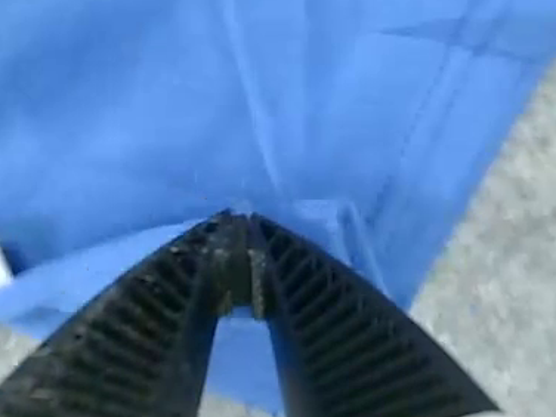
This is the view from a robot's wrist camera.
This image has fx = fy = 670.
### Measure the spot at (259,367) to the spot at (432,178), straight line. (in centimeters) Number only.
6.4

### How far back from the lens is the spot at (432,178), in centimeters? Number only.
16.5

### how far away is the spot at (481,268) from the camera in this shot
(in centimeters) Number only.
18.5

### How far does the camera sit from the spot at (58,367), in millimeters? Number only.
94

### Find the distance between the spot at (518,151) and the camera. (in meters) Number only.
0.173

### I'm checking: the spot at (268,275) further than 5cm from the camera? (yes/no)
yes

